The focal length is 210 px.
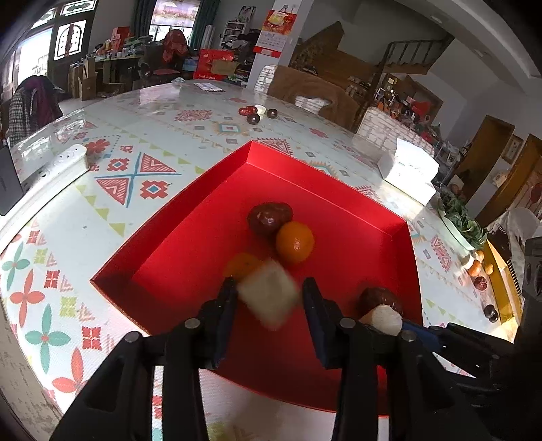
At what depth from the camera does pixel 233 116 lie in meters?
0.39

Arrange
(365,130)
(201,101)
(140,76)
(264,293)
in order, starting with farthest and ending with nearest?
(140,76)
(365,130)
(201,101)
(264,293)

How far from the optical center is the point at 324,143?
428 mm

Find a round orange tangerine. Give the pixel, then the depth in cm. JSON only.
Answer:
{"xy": [295, 242], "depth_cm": 15.9}

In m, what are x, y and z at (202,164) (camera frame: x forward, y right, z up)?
(0.243, -0.085, 0.081)

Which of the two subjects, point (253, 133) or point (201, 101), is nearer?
point (253, 133)

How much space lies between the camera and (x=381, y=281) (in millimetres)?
195

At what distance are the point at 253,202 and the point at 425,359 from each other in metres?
0.20

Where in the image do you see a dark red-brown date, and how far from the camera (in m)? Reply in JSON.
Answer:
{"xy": [269, 218], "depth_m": 0.170}

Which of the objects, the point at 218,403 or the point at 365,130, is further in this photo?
the point at 365,130

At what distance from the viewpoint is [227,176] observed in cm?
23.0

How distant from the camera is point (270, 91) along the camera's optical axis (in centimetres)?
78.7

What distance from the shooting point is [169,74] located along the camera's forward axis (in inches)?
84.96

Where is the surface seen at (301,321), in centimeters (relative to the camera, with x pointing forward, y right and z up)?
(14.4, 2.3, -6.9)

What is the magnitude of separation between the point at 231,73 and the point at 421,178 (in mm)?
2576

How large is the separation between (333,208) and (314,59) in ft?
13.67

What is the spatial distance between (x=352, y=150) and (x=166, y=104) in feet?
1.50

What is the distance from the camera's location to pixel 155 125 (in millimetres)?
288

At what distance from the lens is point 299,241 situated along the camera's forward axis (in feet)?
0.53
